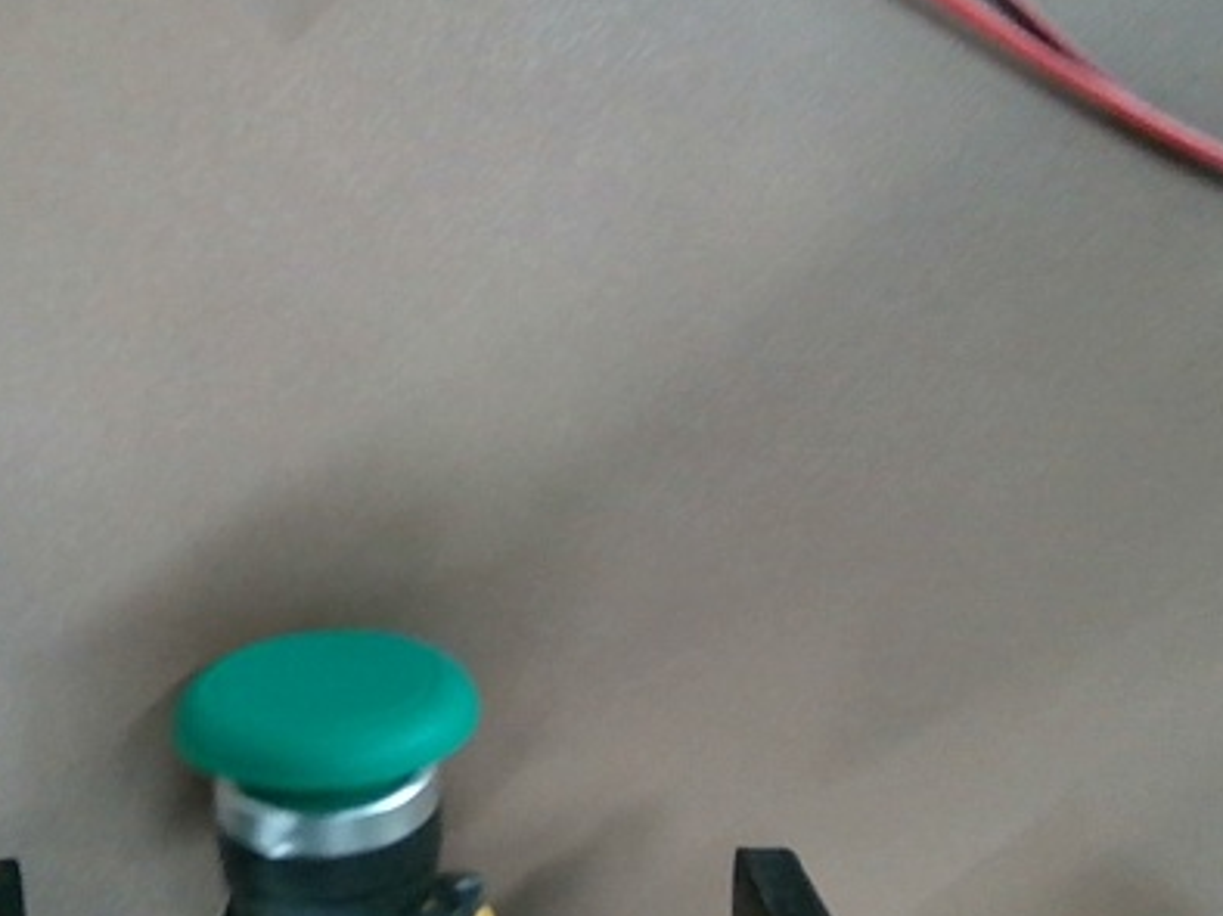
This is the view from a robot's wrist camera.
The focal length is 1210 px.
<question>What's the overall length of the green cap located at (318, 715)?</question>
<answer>Approx. 3.9 cm.</answer>
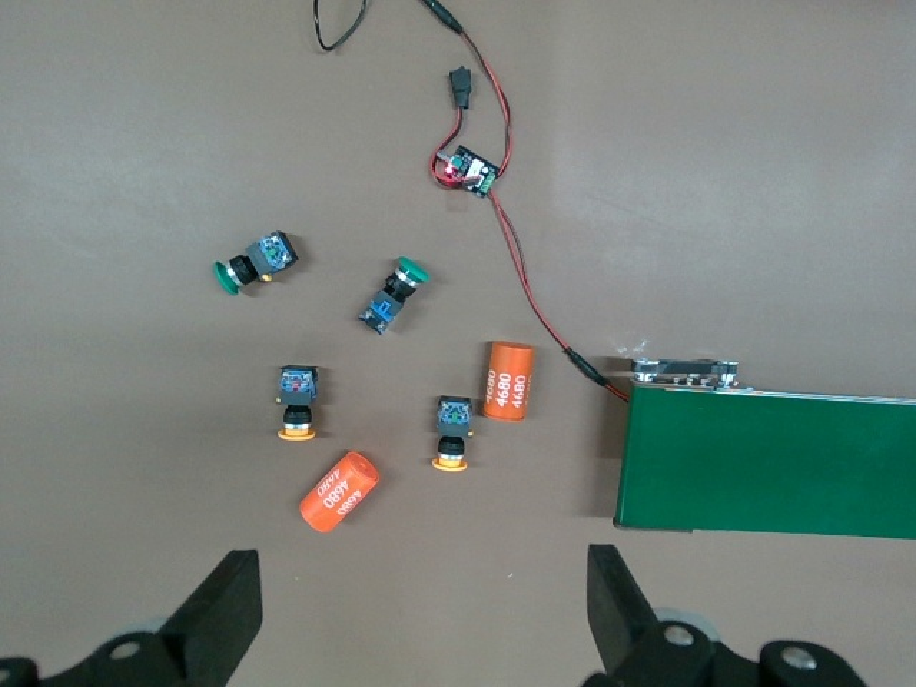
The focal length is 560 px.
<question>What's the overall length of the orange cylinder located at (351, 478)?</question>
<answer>Approx. 9.2 cm.</answer>
